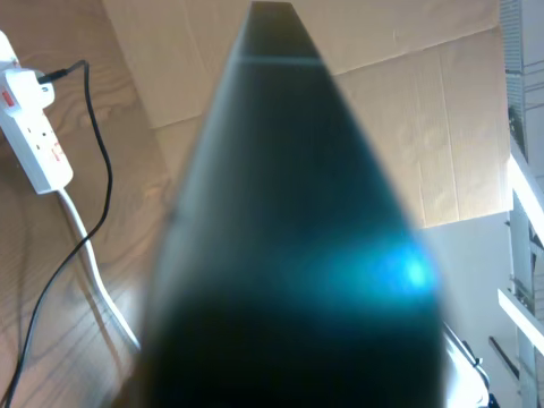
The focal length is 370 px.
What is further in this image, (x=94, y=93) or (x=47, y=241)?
(x=94, y=93)

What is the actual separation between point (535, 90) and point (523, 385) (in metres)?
3.038

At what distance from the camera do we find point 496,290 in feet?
12.020

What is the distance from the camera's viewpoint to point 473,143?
32.11 inches

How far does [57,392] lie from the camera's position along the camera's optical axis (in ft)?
1.390

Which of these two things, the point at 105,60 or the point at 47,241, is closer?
the point at 47,241

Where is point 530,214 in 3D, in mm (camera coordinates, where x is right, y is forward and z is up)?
(1907, 2763, -80)

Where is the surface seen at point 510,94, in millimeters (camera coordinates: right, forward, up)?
(1814, 2848, 833)

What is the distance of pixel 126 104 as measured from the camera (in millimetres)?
766

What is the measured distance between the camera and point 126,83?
0.790 metres

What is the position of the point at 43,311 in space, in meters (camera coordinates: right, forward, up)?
(-0.276, 0.431, -0.129)

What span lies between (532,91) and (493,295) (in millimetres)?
1995

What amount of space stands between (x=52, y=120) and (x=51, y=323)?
289mm

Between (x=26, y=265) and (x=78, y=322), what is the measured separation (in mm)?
112

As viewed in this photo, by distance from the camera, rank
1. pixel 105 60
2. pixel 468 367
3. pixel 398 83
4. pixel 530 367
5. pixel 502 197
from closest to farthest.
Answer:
pixel 468 367
pixel 105 60
pixel 398 83
pixel 502 197
pixel 530 367

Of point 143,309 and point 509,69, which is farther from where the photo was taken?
point 509,69

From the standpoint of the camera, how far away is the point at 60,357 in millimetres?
441

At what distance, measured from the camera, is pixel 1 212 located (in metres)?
0.406

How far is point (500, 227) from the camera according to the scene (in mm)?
3423

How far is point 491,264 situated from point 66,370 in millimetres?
3922

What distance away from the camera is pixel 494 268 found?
358.0 cm

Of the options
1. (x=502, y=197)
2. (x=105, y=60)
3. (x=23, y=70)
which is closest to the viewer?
(x=23, y=70)

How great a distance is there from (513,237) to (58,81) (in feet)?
12.663
